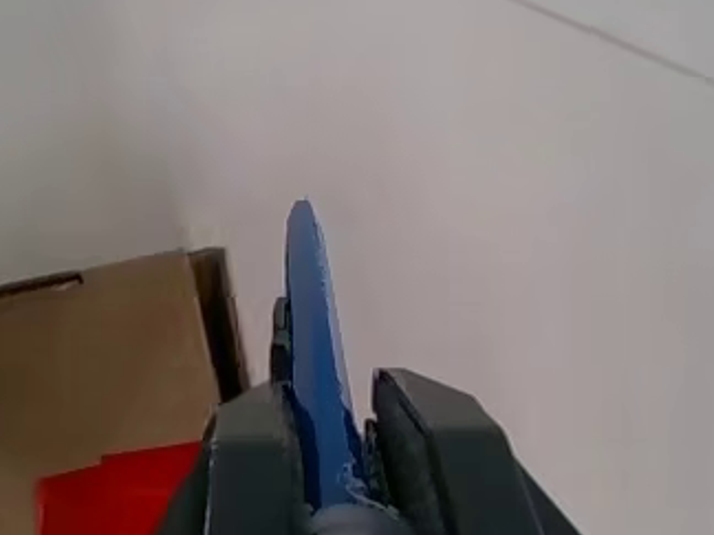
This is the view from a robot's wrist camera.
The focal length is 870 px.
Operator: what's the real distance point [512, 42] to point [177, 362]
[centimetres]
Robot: Around 20.4cm
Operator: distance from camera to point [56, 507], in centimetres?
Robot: Around 16.7cm
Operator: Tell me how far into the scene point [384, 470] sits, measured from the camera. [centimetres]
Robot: Around 8.4cm
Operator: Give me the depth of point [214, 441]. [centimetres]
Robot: Around 7.5cm
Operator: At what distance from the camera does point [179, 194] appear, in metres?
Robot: Around 0.295m
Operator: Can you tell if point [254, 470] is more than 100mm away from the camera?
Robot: No
